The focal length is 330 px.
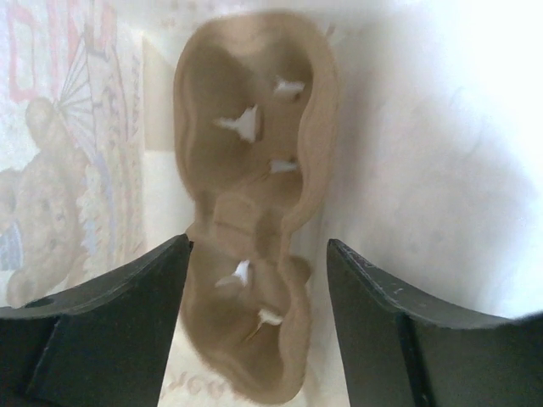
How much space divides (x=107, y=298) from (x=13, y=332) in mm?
31

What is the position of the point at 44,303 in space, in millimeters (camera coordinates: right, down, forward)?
(-52, 23, 76)

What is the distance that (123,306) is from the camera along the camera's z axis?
0.08 meters

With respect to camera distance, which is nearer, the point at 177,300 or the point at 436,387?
the point at 436,387

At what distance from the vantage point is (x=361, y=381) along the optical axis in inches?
3.68

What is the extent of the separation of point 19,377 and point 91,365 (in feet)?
0.05

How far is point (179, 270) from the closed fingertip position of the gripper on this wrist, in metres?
0.04

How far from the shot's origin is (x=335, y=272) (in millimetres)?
129

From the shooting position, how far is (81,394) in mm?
70

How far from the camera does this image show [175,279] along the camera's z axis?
0.429 feet

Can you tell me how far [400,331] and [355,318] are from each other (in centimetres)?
3.3

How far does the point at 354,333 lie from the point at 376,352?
0.068 ft

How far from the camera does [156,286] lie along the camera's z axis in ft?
0.35

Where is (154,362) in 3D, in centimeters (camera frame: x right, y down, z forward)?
(-3.8, 5.2, 10.8)

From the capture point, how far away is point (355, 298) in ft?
0.33

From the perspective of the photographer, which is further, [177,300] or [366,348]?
[177,300]

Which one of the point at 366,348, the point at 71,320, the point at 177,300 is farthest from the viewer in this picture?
the point at 177,300

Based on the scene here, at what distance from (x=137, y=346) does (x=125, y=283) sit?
0.02m

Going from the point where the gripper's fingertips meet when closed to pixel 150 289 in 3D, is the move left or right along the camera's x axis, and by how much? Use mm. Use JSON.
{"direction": "left", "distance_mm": 31}

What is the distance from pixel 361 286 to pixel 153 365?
7.2 cm

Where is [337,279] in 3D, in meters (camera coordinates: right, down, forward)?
(0.025, 0.028, 0.127)

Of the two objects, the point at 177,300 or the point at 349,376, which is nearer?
the point at 349,376

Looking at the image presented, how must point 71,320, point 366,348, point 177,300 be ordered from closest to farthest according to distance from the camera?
1. point 71,320
2. point 366,348
3. point 177,300

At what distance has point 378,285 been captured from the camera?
9.1cm

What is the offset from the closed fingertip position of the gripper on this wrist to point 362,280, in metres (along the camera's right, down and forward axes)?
(0.033, 0.004, -0.053)

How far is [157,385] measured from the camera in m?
0.11
